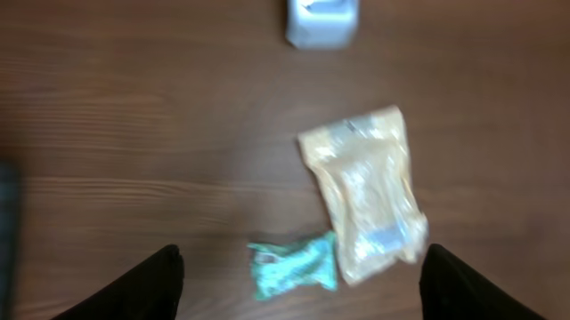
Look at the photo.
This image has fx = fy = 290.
**Depth estimate for point (x=489, y=26), please.**
50.1 centimeters

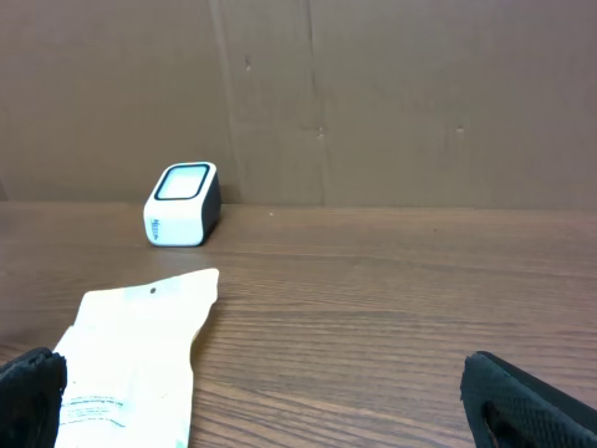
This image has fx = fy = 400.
**Depth estimate for point (x=128, y=23), please.**
62.7 centimeters

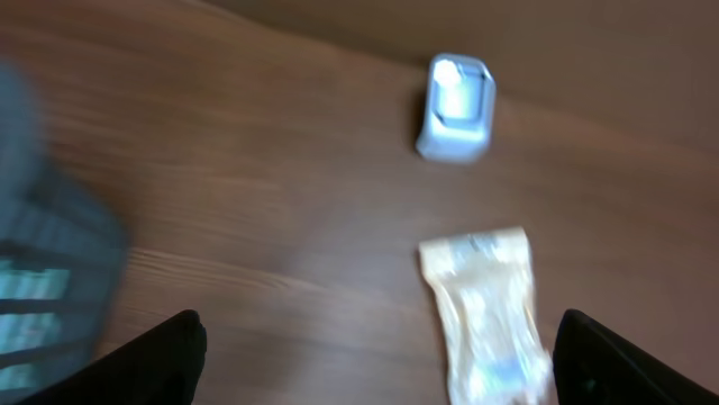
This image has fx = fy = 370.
**Depth estimate for point (x=564, y=271), please.**
55.0 centimeters

